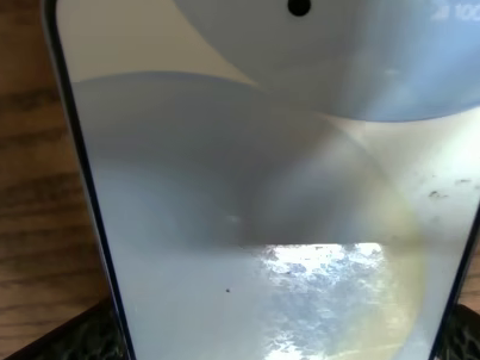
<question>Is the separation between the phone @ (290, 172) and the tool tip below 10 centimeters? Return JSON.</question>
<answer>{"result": true}</answer>
